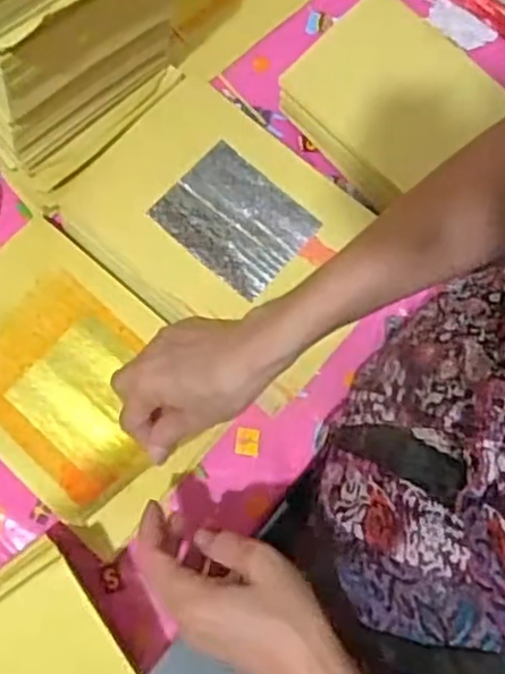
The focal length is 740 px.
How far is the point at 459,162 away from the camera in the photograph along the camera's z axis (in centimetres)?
41.1

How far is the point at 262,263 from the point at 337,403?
135 mm

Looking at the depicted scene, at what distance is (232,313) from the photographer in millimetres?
552

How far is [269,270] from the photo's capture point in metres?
0.565

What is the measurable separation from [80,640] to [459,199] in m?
0.351

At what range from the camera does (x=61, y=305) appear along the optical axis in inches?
23.36

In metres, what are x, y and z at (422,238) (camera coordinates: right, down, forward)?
(0.096, -0.058, 0.432)

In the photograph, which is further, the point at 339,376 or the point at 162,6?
the point at 339,376

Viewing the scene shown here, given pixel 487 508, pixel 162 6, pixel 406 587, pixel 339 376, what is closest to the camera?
pixel 487 508

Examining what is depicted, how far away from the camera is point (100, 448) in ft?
1.848

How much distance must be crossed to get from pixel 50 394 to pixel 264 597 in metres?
0.234

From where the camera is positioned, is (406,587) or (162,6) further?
(162,6)

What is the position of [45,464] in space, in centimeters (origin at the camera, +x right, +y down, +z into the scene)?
(-15.5, 9.4, 55.8)

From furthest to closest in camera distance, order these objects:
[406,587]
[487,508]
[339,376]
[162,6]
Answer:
[339,376]
[162,6]
[406,587]
[487,508]

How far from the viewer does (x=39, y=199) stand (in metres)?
0.617

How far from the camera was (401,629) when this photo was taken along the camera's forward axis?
43.8cm

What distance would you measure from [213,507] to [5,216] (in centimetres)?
30.2

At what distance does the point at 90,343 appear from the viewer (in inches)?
23.14

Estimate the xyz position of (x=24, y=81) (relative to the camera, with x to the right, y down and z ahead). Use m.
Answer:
(-0.158, -0.177, 0.483)

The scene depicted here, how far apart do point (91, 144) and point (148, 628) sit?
38.2 centimetres

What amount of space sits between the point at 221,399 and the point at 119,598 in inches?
7.50

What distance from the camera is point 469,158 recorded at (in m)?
0.408
